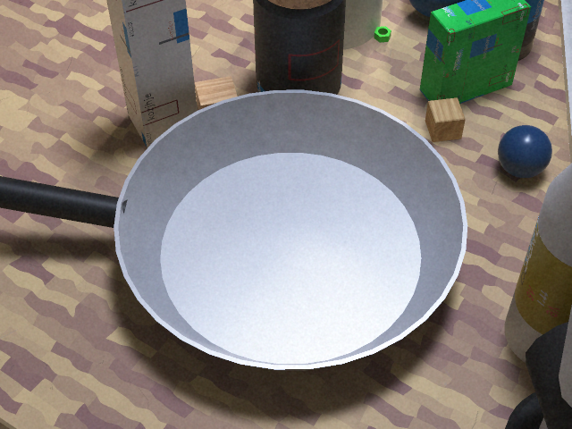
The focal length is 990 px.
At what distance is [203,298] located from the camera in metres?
0.680

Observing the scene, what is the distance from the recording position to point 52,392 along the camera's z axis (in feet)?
2.101

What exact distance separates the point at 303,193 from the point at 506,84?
0.203 m

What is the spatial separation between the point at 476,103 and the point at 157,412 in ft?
1.190

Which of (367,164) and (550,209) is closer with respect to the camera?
(550,209)

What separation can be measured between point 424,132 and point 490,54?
79 mm

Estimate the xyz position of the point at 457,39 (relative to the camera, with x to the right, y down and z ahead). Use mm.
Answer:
(128, -130, 737)

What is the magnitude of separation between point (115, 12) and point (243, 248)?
189mm

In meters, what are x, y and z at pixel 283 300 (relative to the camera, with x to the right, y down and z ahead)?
(-0.002, 0.059, 0.679)

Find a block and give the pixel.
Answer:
[444,120]

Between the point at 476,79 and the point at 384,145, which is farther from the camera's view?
the point at 476,79

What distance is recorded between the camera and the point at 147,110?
74.1 cm

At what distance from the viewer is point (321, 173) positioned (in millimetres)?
749

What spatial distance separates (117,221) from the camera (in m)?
0.670

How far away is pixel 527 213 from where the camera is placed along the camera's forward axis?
2.395ft

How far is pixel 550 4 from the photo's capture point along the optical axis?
0.875m

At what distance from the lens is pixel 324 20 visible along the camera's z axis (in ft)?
2.359

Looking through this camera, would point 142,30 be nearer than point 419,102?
Yes

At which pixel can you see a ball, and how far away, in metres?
(525, 151), 0.721 metres
